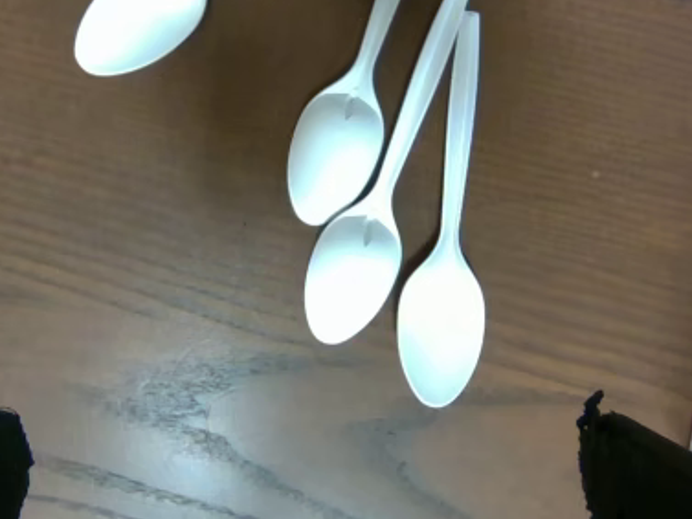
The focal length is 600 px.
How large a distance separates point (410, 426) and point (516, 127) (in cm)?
14.1

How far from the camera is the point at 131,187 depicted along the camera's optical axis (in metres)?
0.248

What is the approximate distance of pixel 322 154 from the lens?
9.91 inches

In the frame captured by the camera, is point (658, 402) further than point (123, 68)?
Yes

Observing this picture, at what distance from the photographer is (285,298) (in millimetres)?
260

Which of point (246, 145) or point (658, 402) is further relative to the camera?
point (658, 402)

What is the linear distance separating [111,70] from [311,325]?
0.135m

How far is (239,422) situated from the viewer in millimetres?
263

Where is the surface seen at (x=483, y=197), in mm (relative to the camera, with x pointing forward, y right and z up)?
(267, 60, 28)

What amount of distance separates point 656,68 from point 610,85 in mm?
22

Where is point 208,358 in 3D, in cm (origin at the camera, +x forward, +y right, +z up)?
(25.9, -6.0, -4.3)

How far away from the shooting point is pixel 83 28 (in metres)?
0.228

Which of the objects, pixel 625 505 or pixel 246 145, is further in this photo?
pixel 246 145

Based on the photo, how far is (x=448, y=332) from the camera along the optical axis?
26.3 cm

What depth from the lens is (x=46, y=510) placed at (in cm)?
25.6

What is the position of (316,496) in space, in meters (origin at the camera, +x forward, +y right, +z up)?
(0.270, -0.014, -0.105)

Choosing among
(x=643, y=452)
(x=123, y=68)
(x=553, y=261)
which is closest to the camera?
(x=643, y=452)

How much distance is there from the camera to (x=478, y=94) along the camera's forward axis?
26.3 centimetres

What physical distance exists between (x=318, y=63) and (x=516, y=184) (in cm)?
10.2

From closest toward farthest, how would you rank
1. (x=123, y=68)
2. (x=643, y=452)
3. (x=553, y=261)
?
1. (x=643, y=452)
2. (x=123, y=68)
3. (x=553, y=261)

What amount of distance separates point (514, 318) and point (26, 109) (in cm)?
23.1

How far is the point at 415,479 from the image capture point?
0.275m

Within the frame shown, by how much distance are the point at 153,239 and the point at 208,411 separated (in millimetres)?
79
